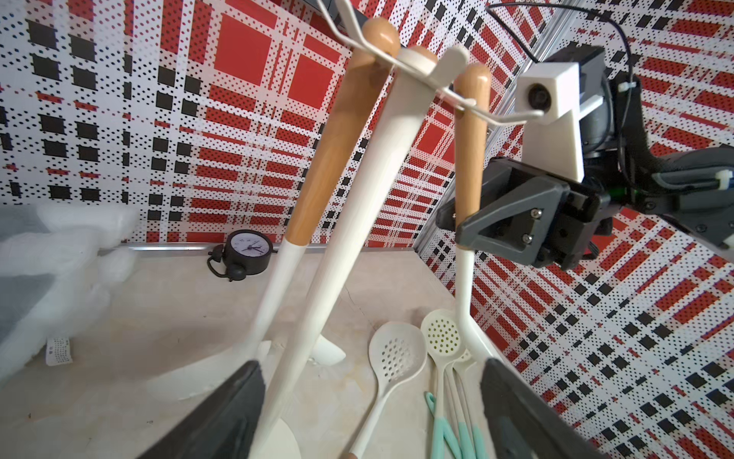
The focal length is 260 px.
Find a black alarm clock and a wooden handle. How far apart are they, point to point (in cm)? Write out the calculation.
Black alarm clock: at (243, 254), depth: about 49.9 cm
Wooden handle: at (314, 192), depth: about 15.5 cm
Offset in the image plane: about 22.4 cm
Depth offset = 49.9 - 15.5 = 34.4 cm
Straight-line distance = sqrt(offset in the image plane^2 + depth offset^2) = sqrt(22.4^2 + 34.4^2) = 41.1 cm
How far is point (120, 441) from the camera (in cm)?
26.6
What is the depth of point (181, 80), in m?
0.375
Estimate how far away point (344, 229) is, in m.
0.134
